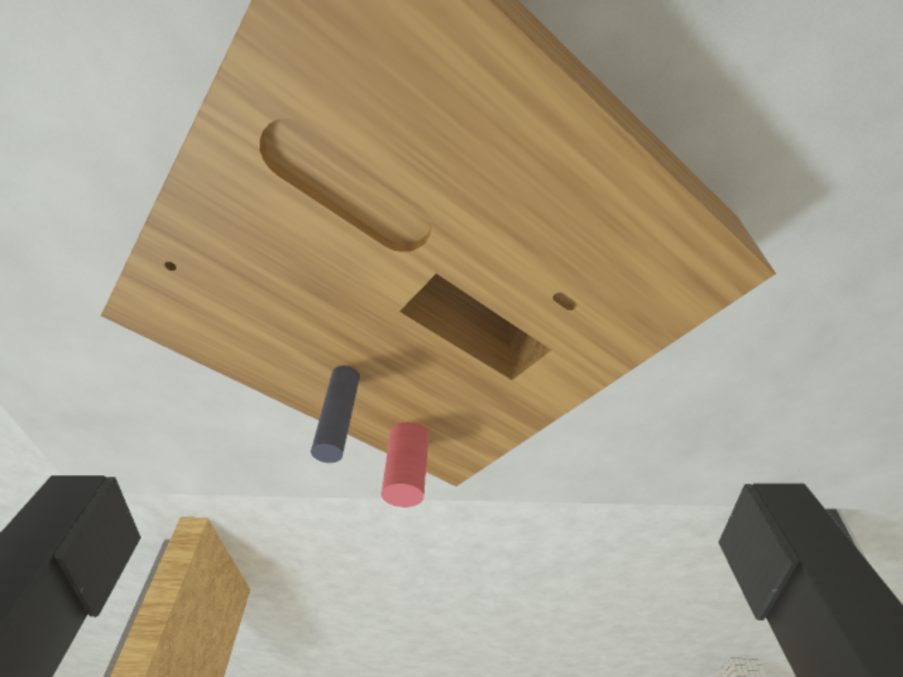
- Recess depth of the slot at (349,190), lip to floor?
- 0.006 m
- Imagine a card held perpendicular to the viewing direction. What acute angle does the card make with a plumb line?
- 48 degrees
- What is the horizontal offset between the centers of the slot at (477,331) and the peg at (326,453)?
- 0.063 m
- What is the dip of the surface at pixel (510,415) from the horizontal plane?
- 0 degrees
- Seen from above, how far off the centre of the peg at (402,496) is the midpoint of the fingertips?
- 0.135 m
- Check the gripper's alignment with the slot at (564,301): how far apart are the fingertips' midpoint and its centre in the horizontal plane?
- 0.064 m
